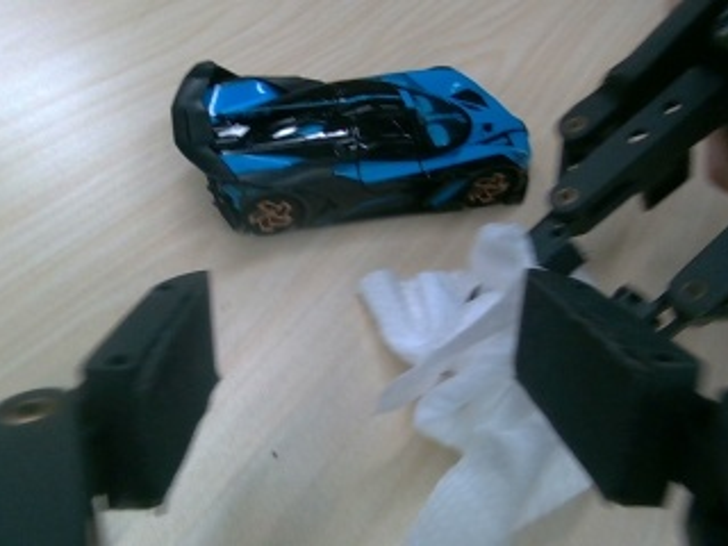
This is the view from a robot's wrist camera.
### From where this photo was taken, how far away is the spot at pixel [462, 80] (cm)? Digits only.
22.9

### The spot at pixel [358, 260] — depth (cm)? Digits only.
19.1

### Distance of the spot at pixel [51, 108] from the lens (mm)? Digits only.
213

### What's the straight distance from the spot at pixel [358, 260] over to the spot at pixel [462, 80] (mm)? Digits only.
103

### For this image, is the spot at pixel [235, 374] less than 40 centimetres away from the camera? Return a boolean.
True

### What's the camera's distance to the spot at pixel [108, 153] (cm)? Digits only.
20.2

